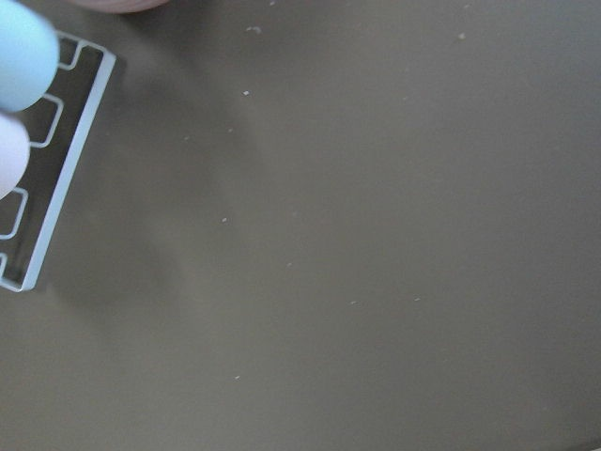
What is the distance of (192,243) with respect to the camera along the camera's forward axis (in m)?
0.369

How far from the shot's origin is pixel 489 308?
0.340 meters

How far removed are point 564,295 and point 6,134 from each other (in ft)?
1.359

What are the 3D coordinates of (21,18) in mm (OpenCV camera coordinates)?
(-176, -132, 272)

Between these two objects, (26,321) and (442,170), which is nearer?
(442,170)

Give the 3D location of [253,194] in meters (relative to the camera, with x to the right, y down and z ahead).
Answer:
(-0.040, -0.028, 0.363)

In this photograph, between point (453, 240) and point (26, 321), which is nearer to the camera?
point (453, 240)

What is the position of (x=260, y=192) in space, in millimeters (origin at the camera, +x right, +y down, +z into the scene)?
(-33, -30, 362)

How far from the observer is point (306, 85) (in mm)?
358

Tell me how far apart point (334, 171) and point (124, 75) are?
0.657 ft

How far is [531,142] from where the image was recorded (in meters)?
0.337

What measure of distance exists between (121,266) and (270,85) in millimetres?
199

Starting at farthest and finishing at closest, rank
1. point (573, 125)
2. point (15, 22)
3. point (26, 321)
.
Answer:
point (26, 321), point (573, 125), point (15, 22)

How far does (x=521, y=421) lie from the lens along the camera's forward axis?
337 millimetres

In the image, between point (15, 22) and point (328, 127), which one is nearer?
point (15, 22)

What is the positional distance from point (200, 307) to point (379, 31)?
0.885ft

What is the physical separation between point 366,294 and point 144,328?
0.191 metres

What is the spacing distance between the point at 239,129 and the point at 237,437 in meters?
0.257

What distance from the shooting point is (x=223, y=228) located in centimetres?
36.6

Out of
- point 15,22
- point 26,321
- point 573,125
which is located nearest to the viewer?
point 15,22

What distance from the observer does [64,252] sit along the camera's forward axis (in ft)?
1.255

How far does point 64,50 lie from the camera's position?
381 millimetres

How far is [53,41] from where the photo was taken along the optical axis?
11.36 inches
